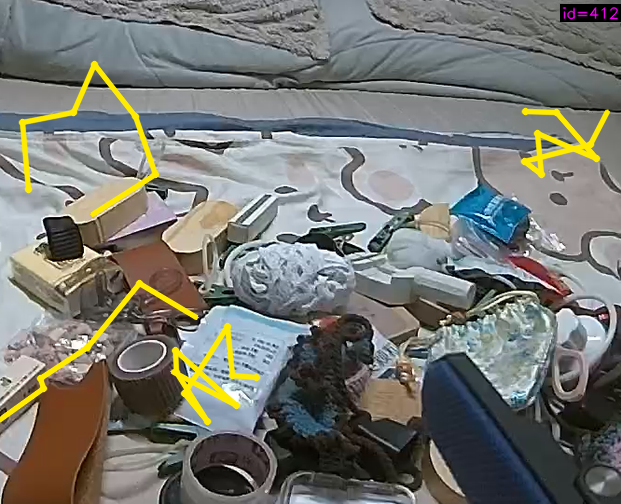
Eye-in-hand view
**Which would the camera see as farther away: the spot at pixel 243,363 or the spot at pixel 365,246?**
The spot at pixel 365,246.

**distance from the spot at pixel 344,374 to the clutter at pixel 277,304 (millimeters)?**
Roughly 85 mm.

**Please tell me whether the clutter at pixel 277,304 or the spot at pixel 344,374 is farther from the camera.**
The clutter at pixel 277,304.

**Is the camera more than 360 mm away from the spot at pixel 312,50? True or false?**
True.

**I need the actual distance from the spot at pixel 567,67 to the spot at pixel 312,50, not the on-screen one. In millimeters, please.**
Roughly 537 mm.

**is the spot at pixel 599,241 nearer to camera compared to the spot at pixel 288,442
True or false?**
False.

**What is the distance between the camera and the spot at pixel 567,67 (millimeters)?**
Roughly 1023 mm.

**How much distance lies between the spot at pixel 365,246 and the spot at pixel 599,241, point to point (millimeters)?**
Roughly 285 mm.

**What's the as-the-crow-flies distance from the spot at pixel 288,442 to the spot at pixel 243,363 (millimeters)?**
Roughly 65 mm.

